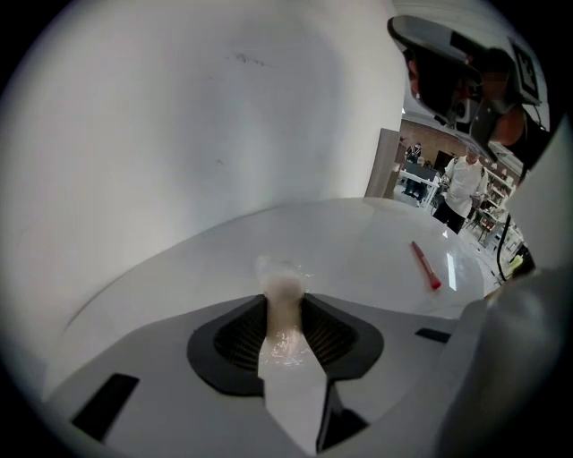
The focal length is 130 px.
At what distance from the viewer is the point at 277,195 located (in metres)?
0.368

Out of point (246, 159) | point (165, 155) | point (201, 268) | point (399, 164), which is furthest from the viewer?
point (399, 164)

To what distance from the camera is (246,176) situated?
10.90 inches

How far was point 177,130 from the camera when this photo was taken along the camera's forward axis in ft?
0.479

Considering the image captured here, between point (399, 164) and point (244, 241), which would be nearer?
point (244, 241)

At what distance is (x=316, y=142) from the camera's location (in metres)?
0.356

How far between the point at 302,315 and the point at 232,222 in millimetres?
271

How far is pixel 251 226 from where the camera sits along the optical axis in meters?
0.302

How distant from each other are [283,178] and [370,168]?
78.5 cm

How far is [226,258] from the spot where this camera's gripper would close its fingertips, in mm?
165

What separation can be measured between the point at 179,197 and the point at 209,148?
0.101 metres

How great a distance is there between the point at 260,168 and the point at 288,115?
143 mm

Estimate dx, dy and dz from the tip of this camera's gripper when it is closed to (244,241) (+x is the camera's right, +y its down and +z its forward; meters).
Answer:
(-0.084, -0.030, 0.158)

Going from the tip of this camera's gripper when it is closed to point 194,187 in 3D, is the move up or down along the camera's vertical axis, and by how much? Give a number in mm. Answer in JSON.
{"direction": "up", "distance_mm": 130}

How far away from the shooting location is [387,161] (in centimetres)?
70.8

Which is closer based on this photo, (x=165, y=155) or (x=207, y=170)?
(x=165, y=155)

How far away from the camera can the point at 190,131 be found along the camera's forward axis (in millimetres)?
160

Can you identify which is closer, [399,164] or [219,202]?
[219,202]

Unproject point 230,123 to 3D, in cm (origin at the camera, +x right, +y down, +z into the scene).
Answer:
(-9.1, -18.8, 19.4)

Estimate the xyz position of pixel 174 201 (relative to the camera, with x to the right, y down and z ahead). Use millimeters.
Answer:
(-191, -49, 199)

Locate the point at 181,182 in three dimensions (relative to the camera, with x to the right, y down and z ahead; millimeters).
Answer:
(-173, -80, 193)

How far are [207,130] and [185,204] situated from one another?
0.137 metres

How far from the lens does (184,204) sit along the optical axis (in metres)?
0.216

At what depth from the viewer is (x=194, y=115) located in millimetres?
150

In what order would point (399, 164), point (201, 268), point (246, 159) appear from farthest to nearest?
point (399, 164) → point (246, 159) → point (201, 268)

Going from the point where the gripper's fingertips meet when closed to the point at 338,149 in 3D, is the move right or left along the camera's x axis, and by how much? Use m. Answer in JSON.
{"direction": "right", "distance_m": 0.209}

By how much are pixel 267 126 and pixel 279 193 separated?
174mm
